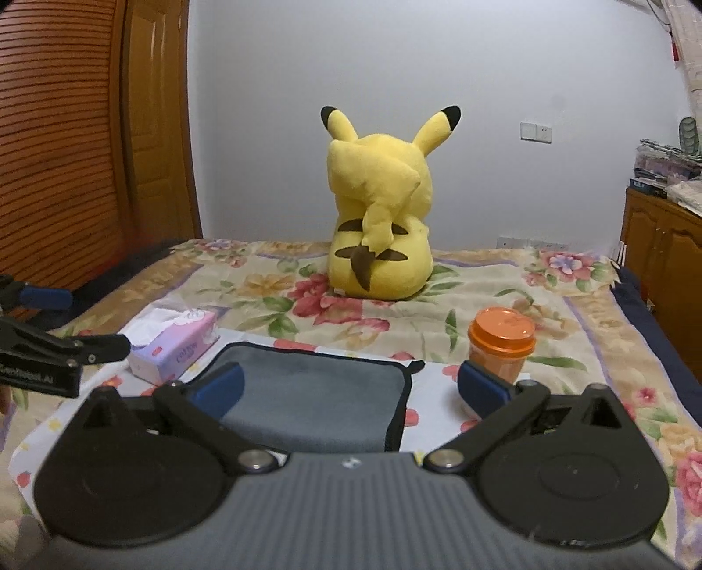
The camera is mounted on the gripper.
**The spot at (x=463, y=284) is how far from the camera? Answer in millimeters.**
761 millimeters

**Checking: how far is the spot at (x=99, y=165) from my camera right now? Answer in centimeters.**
70.3 centimeters

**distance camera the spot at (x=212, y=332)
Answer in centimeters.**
53.3 centimeters

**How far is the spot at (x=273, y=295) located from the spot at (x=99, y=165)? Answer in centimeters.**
69.5 centimeters

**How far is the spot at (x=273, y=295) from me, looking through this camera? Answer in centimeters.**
75.9 centimeters

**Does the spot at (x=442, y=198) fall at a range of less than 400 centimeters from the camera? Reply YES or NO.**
YES

